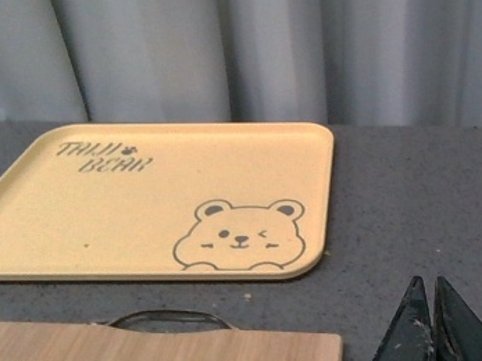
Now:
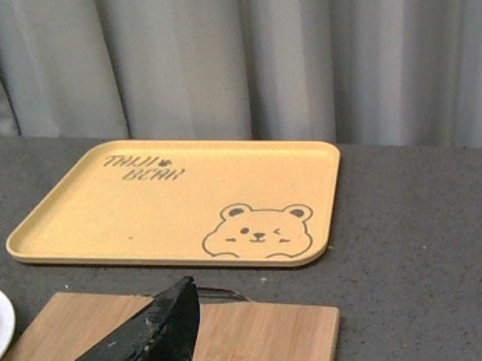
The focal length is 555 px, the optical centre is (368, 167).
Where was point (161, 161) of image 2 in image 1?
[125, 149]
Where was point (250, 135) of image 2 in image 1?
[229, 116]
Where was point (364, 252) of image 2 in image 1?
[367, 257]
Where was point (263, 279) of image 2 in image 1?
[247, 296]
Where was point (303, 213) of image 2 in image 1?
[293, 210]
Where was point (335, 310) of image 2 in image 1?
[337, 338]
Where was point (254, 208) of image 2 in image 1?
[235, 205]
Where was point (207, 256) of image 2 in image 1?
[179, 267]
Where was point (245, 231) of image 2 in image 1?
[224, 234]
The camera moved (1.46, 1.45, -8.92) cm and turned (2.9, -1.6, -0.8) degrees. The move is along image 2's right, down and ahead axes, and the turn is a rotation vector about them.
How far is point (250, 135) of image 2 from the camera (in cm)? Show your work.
In image 1: (229, 116)
Lens distortion: small
Corrected for the turn = (229, 116) rotated by (-2.9, 1.6, 0.8) degrees = (246, 143)
Shift in y = 143 - 135 = 8 px, too small to triangulate
Depth by eye: about 74.5 cm
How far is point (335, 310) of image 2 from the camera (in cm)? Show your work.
In image 1: (337, 338)
Lens distortion: small
Corrected for the turn = (337, 338) rotated by (-2.9, 1.6, 0.8) degrees = (350, 369)
Shift in y = 369 - 310 = 59 px
Pixels from centre = 369 - 167 = 202 px
Depth = (focal length * move down - pixels from centre * move ahead) / shift = (555 * 1.45 - 202 * (-8.92)) / 59 = (804.75 - (-1801.84)) / 59 = 2606.59 / 59 = 44.2 cm
